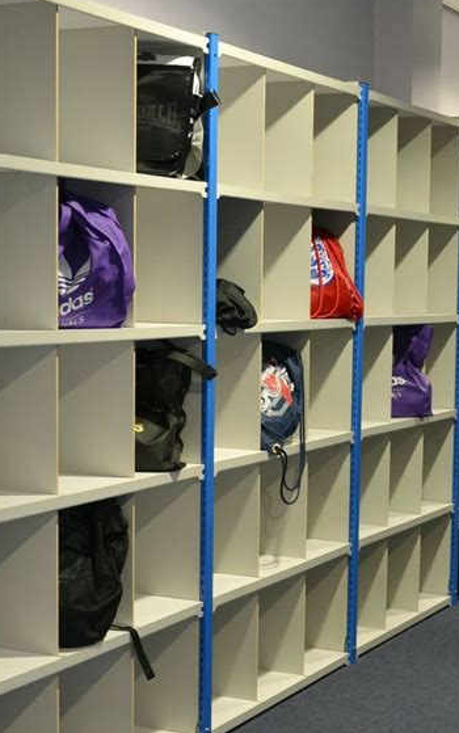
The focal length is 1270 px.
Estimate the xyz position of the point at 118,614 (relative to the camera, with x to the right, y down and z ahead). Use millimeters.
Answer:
(-308, 689, 3501)

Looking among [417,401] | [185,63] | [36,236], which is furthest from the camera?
[417,401]

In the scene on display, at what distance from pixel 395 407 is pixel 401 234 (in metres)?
0.75

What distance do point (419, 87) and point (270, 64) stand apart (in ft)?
7.90

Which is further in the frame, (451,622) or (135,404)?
(451,622)

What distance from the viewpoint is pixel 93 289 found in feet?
10.7

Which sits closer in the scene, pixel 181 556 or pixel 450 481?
pixel 181 556

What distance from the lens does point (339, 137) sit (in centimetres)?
463

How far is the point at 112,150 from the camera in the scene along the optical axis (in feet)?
11.2

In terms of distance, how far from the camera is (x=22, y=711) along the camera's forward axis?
318cm

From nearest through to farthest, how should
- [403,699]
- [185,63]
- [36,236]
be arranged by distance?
[36,236]
[185,63]
[403,699]

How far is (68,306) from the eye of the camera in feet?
10.7

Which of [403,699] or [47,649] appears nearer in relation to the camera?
[47,649]

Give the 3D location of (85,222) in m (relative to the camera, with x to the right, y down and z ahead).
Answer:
(-0.37, -0.37, 3.24)

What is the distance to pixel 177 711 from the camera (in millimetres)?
3806

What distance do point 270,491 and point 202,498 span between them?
698 millimetres

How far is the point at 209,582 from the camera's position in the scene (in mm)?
3786

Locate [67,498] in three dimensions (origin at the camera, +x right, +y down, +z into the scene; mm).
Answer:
(-403, 330, 3148)

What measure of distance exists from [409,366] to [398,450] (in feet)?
1.30

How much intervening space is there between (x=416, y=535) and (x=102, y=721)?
7.36 feet

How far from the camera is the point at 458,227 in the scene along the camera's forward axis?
18.2 ft

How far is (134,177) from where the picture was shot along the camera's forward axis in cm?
338

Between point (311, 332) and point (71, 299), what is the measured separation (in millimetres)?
1583
